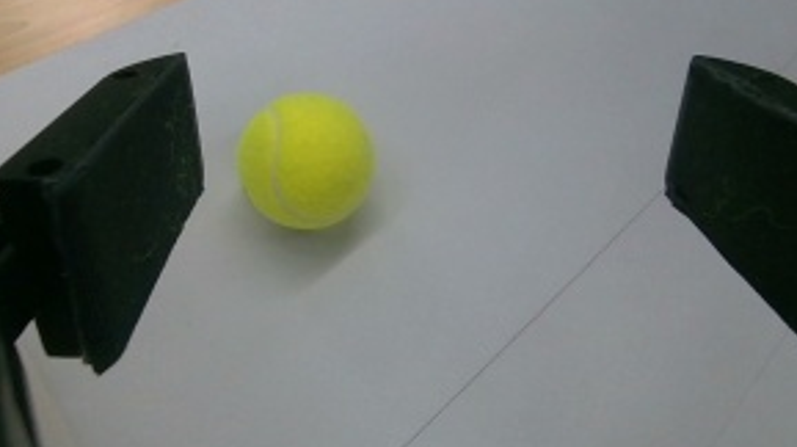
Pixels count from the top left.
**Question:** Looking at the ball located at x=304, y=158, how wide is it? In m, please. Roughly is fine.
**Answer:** 0.06 metres

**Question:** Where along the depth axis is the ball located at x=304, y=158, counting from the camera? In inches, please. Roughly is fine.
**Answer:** 10 inches

